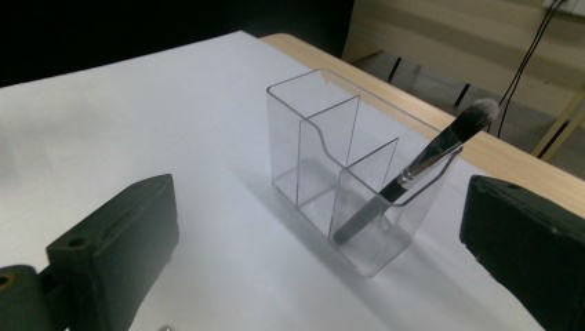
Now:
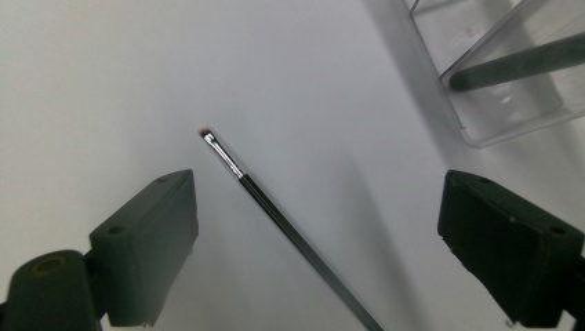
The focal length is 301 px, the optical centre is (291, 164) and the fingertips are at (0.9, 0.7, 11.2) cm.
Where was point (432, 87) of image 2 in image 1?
[326, 247]
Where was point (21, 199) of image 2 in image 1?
out of view
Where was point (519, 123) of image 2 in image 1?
[386, 249]
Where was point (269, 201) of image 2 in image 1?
out of view
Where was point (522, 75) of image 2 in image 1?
[369, 220]
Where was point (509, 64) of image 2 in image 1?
[360, 216]
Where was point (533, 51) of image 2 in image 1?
[368, 204]
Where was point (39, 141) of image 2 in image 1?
out of view
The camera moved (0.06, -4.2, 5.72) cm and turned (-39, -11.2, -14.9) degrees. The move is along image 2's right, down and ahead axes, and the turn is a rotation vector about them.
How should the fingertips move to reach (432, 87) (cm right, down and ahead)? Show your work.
Same point in image 1: (326, 247)
Lens distortion: small
With the camera's turn undone = (326, 247) rotated by (39, 11.2, 14.9) degrees = (396, 49)
Parallax in y = 49 − 87 = -38 px
Pixels from centre = 49 − 164 = -115 px
Depth = (focal length × move down − pixels from centre × move ahead) ÷ parallax = (301 × (-4.2) − (-115) × 5.72) ÷ (-38) = (-1264.2 − (-657.8)) ÷ (-38) = -606.4 ÷ (-38) = 16.0 cm
Right of the camera = (x − centre x) × depth ÷ focal length = (432 − 291) × 16.0 ÷ 301 = 7.5 cm
Down from the camera = (y − centre y) × depth ÷ focal length = (87 − 164) × 16.0 ÷ 301 = -4.1 cm
From the fingertips = (right, down, depth) − fingertips = (7.5, -4.1, 16.0) − (0.9, 0.7, 11.2) = (6.6, -4.8, 4.8) cm
Between the fingers? no
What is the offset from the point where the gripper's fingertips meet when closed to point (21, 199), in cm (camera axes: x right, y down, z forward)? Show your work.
Same point in image 1: out of view, so can't triangulate
Depth ≈ 16.5 cm
Right of the camera ≈ -15.0 cm
Down from the camera ≈ 1.9 cm
From the fingertips = (right, down, depth) − fingertips = (-15.0, 1.9, 16.5) − (0.9, 0.7, 11.2) = (-15.9, 1.2, 5.3) cm
Between the fingers? no
